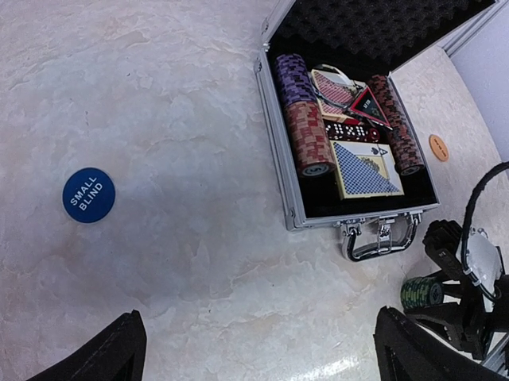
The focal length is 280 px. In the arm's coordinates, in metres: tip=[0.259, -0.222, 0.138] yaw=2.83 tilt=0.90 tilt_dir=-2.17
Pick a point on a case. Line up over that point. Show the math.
Case: pixel (363, 37)
Where the gripper would land: (204, 313)
Gap right in the image ≈ 0.164 m
Gap up in the image ≈ 0.300 m
Image right, in the arm's axes = (cos(yaw), sin(yaw)) = (cos(2.83), sin(2.83)) = (-0.952, 0.307)
Image up, in the arm's axes = (-sin(yaw), cos(yaw)) = (-0.307, -0.952)
Move = gap right × image right + gap up × image up = 0.164 × (-0.952, 0.307) + 0.300 × (-0.307, -0.952) = (-0.248, -0.235) m
Goal = tip + move = (0.259, -0.222) + (-0.248, -0.235) = (0.011, -0.457) m
Distance to move = √((-0.248)² + (-0.235)²) = 0.342 m
Already lined up (within 0.02 m)? 0.342 ≥ 0.02, so no
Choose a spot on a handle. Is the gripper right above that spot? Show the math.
Handle: pixel (386, 246)
Where the gripper would land: (204, 313)
Gap right in the image ≈ 0.185 m
Gap up in the image ≈ 0.058 m
Image right, in the arm's axes = (cos(yaw), sin(yaw)) = (cos(2.83), sin(2.83)) = (-0.952, 0.307)
Image up, in the arm's axes = (-sin(yaw), cos(yaw)) = (-0.307, -0.952)
Move = gap right × image right + gap up × image up = 0.185 × (-0.952, 0.307) + 0.058 × (-0.307, -0.952) = (-0.194, 0.002) m
Goal = tip + move = (0.259, -0.222) + (-0.194, 0.002) = (0.065, -0.220) m
Distance to move = √((-0.194)² + 0.002²) = 0.194 m
Lined up (within 0.02 m)? 0.194 ≥ 0.02, so no
